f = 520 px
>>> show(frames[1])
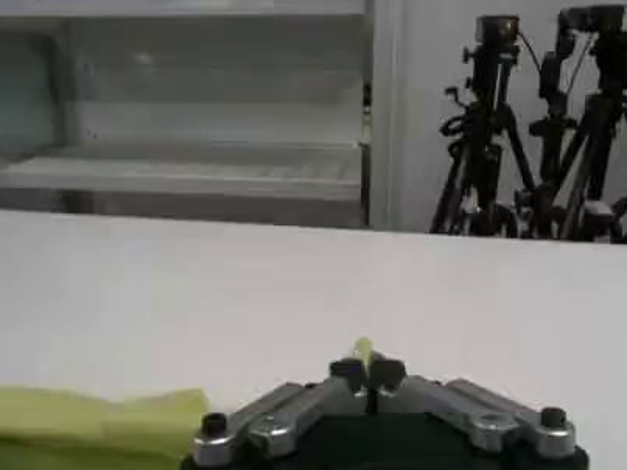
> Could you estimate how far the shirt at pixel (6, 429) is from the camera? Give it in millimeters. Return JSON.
{"result_mm": 295}
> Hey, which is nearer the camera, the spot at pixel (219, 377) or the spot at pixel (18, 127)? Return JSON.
{"result": "spot at pixel (219, 377)"}
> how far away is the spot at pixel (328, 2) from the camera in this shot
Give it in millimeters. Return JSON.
{"result_mm": 975}
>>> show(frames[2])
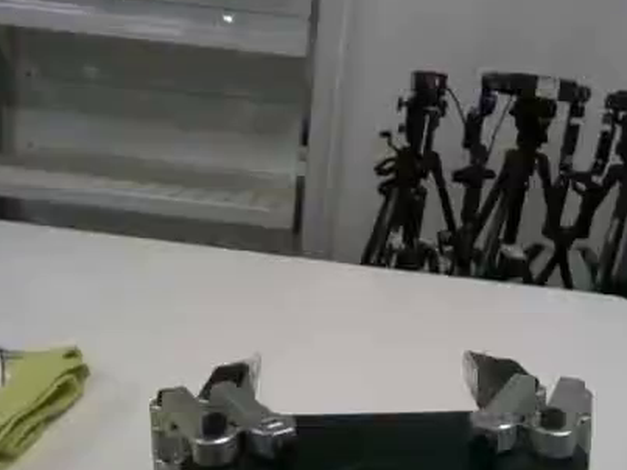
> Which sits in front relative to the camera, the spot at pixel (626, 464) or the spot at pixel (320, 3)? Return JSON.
{"result": "spot at pixel (626, 464)"}
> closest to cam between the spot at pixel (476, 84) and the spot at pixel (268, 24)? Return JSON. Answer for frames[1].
{"result": "spot at pixel (476, 84)"}
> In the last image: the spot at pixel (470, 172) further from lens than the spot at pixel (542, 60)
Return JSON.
{"result": false}
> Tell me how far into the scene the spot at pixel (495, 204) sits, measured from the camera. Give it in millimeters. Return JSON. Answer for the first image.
{"result_mm": 1071}
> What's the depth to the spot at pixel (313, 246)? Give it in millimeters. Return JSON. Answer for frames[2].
{"result_mm": 1517}
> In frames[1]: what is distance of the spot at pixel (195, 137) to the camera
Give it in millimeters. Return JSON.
{"result_mm": 1509}
